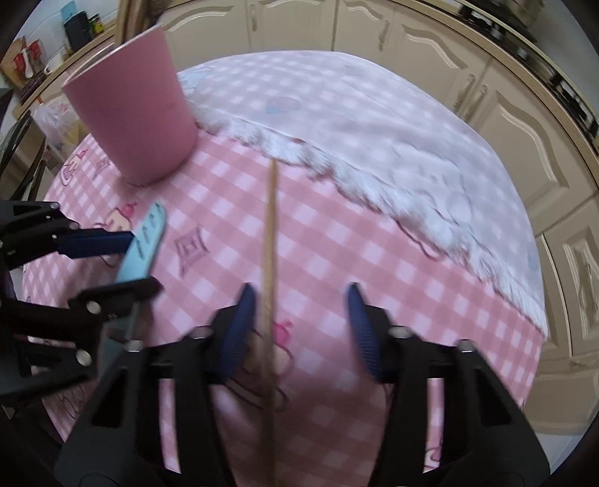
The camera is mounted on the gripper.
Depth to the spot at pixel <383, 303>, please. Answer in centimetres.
12.3 centimeters
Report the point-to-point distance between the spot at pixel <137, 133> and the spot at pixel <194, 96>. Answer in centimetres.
11.7 centimeters
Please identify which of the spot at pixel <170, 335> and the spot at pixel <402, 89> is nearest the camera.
the spot at pixel <170, 335>
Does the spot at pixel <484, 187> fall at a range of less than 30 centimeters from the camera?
yes
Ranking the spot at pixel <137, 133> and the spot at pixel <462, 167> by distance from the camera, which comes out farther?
the spot at pixel <462, 167>
